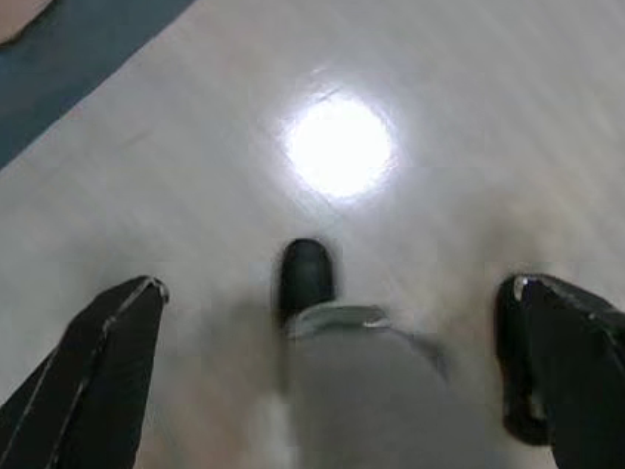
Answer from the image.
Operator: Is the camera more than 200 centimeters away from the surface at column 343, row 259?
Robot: No.
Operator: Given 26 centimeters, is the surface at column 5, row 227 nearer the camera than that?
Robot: No.
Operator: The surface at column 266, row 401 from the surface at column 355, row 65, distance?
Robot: 38.5 centimeters.
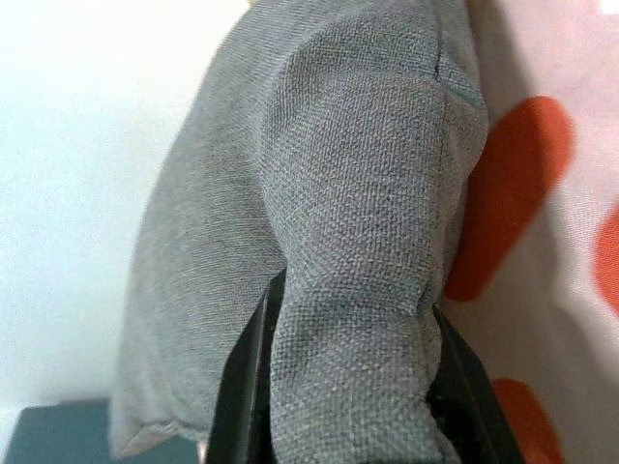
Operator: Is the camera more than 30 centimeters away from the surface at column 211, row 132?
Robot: No.
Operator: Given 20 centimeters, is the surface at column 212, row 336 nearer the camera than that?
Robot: Yes.
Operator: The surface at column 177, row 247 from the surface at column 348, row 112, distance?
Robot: 9.0 centimeters.
